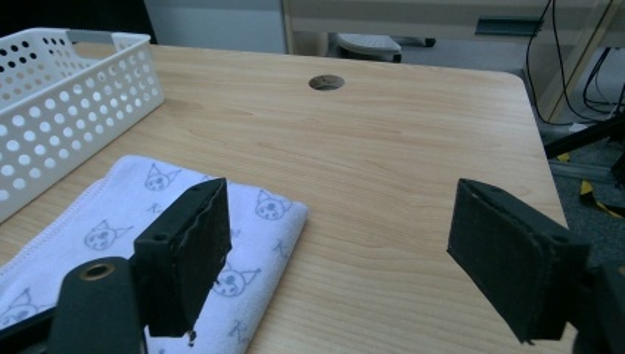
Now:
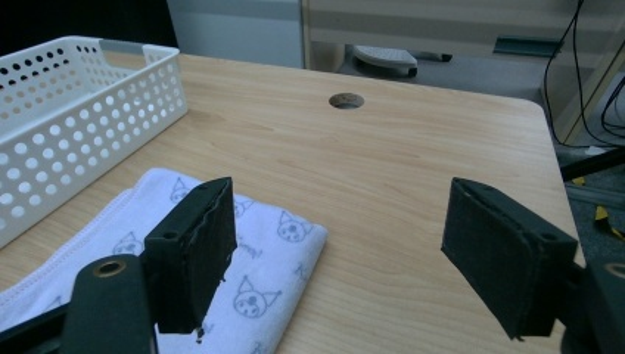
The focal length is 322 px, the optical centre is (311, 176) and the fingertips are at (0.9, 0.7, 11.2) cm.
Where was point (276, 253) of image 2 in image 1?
[254, 231]
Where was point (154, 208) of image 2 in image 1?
[127, 196]
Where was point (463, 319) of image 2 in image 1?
[447, 286]
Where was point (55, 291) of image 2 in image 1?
[22, 284]
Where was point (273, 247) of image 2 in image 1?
[251, 226]
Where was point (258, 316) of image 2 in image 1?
[237, 294]
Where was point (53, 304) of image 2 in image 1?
[21, 298]
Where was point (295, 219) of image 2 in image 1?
[273, 197]
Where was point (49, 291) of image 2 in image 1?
[16, 284]
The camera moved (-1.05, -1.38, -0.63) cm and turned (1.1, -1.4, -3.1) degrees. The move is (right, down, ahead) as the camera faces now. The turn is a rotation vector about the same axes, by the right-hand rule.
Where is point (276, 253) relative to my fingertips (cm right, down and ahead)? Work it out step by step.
Same point in image 1: (254, 231)
Lens distortion: small
With the camera's turn undone = (254, 231) rotated by (-1.1, 1.4, 3.1) degrees = (259, 234)
Shift in y = 234 − 253 = -19 px
Pixels from centre = 234 − 176 = 58 px
Depth = (focal length × move down − pixels from centre × move ahead) ÷ shift = (322 × (-1.38) − 58 × (-0.63)) ÷ (-19) = (-444.36 − (-36.54)) ÷ (-19) = -407.82 ÷ (-19) = 21.5 cm
Right of the camera = (x − centre x) × depth ÷ focal length = (276 − 311) × 21.5 ÷ 322 = -2.3 cm
Down from the camera = (y − centre y) × depth ÷ focal length = (253 − 176) × 21.5 ÷ 322 = 5.1 cm
Offset = (right, down, depth) − fingertips = (-2.3, 5.1, 21.5) − (0.9, 0.7, 11.2) = (-3.2, 4.4, 10.3) cm
Between the fingers? no
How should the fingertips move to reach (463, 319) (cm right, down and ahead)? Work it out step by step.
Same point in image 1: (447, 286)
Lens distortion: small
With the camera's turn undone = (447, 286) rotated by (-1.1, 1.4, 3.1) degrees = (451, 302)
Shift in y = 302 − 319 = -17 px
Pixels from centre = 302 − 176 = 126 px
Depth = (focal length × move down − pixels from centre × move ahead) ÷ shift = (322 × (-1.38) − 126 × (-0.63)) ÷ (-17) = (-444.36 − (-79.38)) ÷ (-17) = -364.98 ÷ (-17) = 21.5 cm
Right of the camera = (x − centre x) × depth ÷ focal length = (463 − 311) × 21.5 ÷ 322 = 10.1 cm
Down from the camera = (y − centre y) × depth ÷ focal length = (319 − 176) × 21.5 ÷ 322 = 9.5 cm
Offset = (right, down, depth) − fingertips = (10.1, 9.5, 21.5) − (0.9, 0.7, 11.2) = (9.2, 8.8, 10.3) cm
Between the fingers? no
